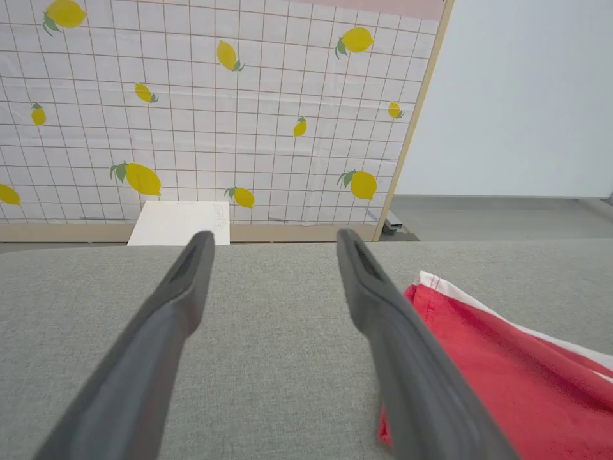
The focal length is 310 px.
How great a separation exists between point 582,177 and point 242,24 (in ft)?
4.212

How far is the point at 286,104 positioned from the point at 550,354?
595 mm

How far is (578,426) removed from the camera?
210mm

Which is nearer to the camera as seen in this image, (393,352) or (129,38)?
(393,352)

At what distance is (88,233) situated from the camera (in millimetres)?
722

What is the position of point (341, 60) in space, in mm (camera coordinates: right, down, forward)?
(70, -346, 642)

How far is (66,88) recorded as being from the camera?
1.777ft

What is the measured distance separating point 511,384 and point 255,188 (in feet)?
2.061

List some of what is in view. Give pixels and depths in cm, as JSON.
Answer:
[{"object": "garment", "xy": [497, 377], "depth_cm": 23.3}, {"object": "lemon-patterned screen", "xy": [145, 108], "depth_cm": 60.2}]

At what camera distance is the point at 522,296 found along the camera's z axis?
0.334 meters

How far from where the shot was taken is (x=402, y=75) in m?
0.688

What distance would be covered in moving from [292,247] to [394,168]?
0.550m

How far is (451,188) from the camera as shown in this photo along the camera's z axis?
3.584 ft

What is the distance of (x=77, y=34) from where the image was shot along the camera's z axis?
50.1 cm

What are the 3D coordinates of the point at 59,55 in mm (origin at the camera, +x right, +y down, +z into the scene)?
(-455, -323, 510)

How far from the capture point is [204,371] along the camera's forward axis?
0.208m

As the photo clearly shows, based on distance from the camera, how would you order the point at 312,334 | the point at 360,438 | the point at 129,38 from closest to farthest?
the point at 360,438, the point at 312,334, the point at 129,38

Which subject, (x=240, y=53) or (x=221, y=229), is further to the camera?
(x=221, y=229)
